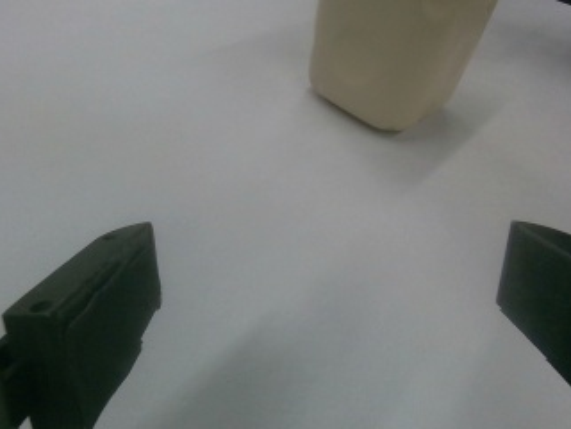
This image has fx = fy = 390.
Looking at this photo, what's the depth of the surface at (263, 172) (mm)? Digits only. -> 204
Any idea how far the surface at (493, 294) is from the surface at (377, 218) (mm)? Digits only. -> 61
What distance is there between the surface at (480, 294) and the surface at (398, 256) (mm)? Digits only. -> 38
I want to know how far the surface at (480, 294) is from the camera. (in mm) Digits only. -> 169
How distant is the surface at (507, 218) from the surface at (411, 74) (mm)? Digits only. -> 92
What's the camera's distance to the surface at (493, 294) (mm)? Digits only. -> 169
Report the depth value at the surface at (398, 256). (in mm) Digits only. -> 177
